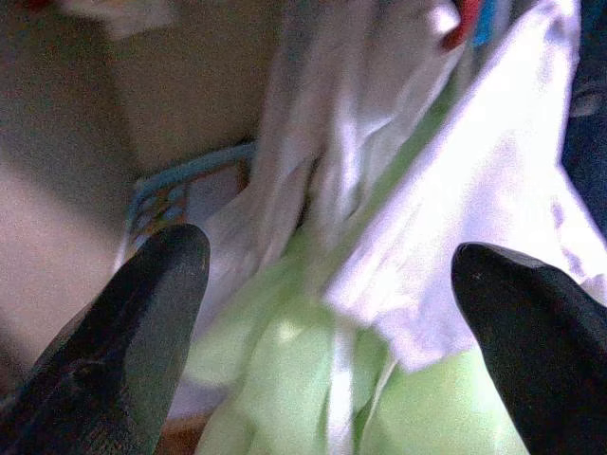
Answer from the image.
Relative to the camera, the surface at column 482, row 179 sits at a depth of 192 mm.
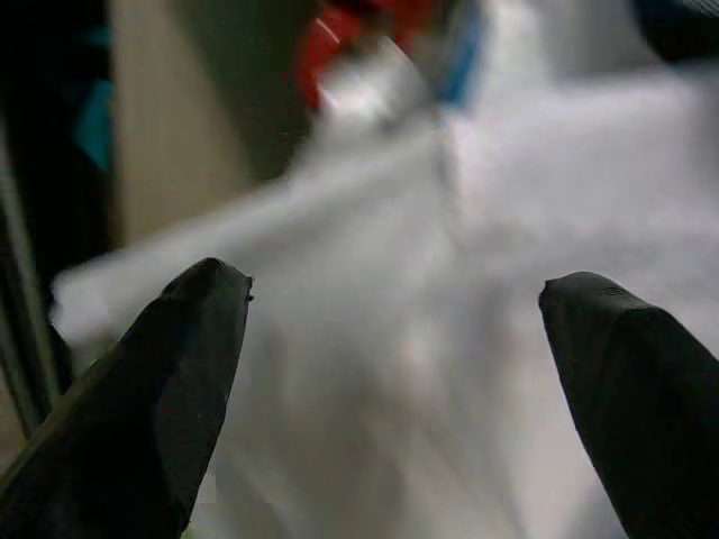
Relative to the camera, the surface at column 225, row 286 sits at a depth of 88 mm.
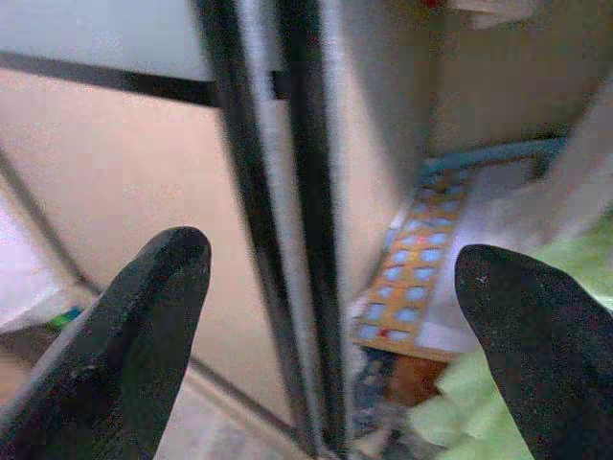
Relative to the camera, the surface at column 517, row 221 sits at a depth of 530 mm.
